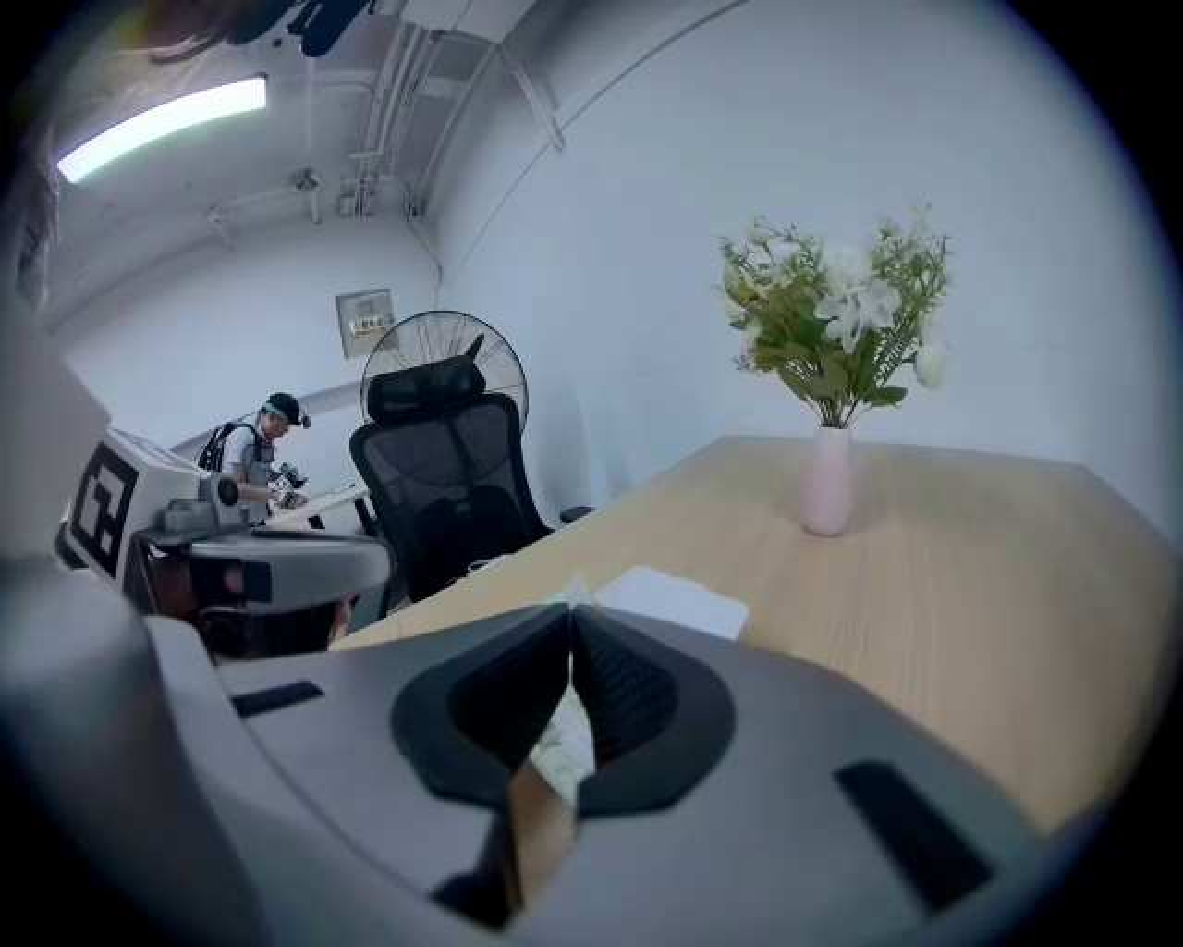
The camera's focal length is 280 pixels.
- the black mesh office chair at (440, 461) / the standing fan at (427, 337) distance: 23.8 inches
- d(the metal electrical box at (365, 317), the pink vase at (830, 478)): 111.1 inches
